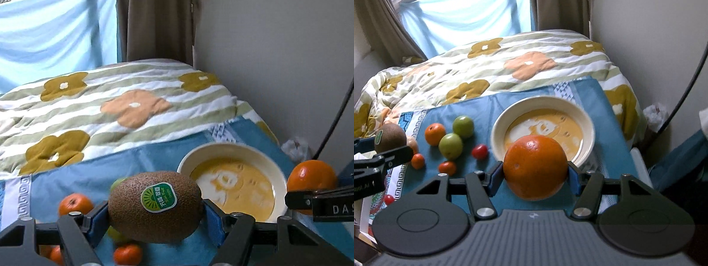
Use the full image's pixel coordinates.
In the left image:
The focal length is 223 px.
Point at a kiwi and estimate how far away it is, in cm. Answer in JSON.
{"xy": [155, 211], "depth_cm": 11.8}
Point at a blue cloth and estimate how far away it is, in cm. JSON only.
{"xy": [112, 168], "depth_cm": 41.7}
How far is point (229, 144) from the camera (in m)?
0.419
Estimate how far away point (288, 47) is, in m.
0.757
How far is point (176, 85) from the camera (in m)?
1.079
